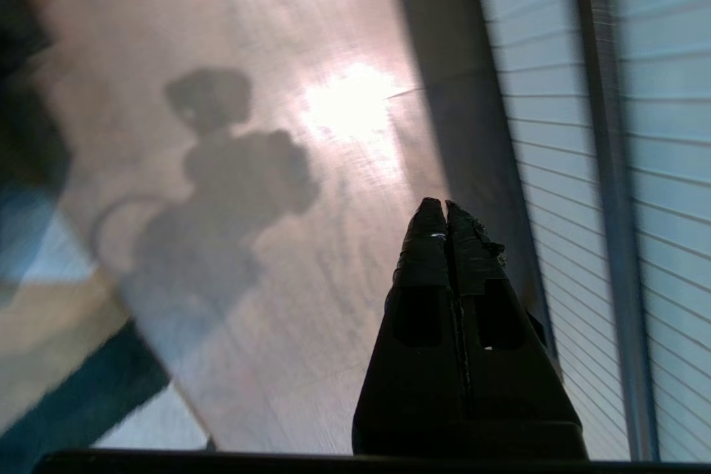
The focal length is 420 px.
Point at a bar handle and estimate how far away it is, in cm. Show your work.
Position in the image: (610, 197)
Opposite edges: (604, 231), (637, 227)
Apparent size = √((637 − 604)² + (231 − 227)²) = 33 px
True size ≈ 2.1 cm
Distance = focal length × true size / apparent size = 420 × 2.1 / 33 = 26.7 cm
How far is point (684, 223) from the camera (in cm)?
23.1
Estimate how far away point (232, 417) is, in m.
0.54
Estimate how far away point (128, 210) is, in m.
0.45
